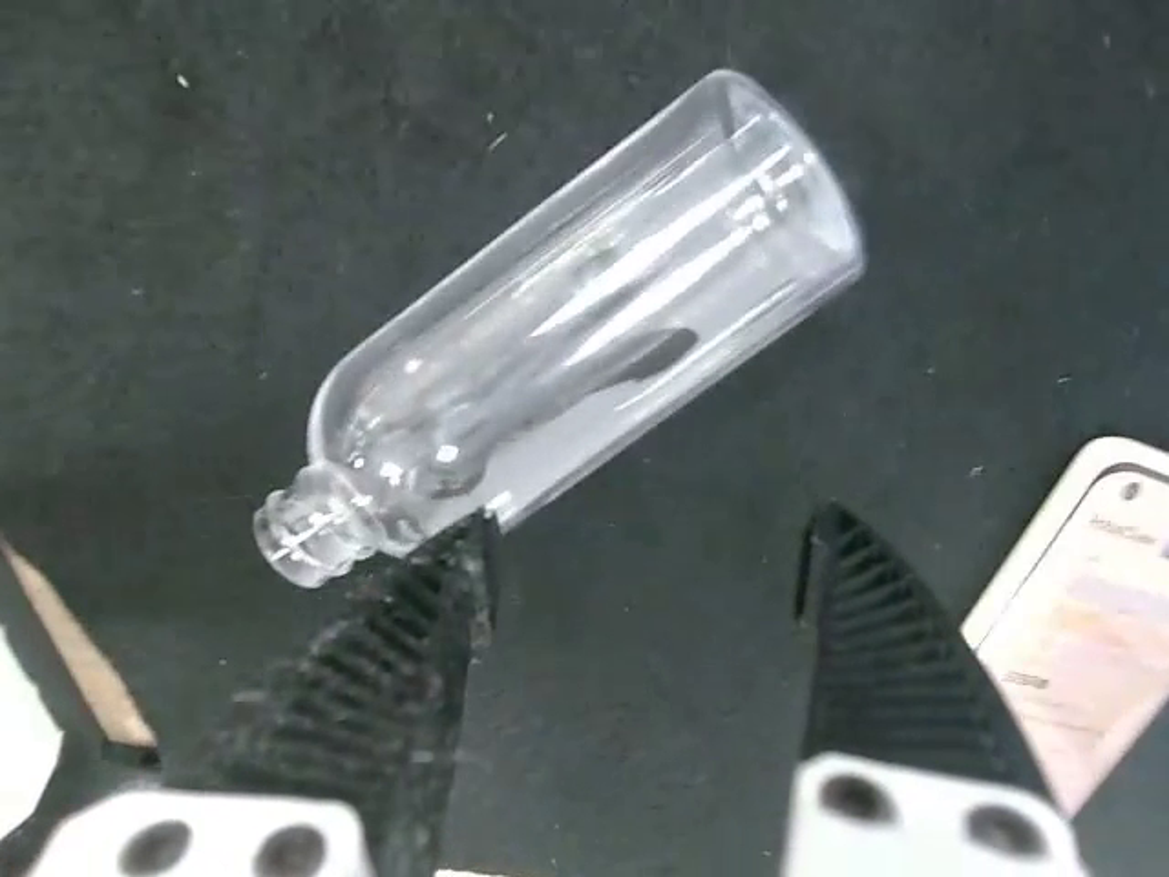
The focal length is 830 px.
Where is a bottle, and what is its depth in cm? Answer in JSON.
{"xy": [707, 232], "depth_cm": 12.9}
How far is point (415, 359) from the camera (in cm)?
13.4
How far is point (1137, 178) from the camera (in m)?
0.166
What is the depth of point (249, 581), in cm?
17.3
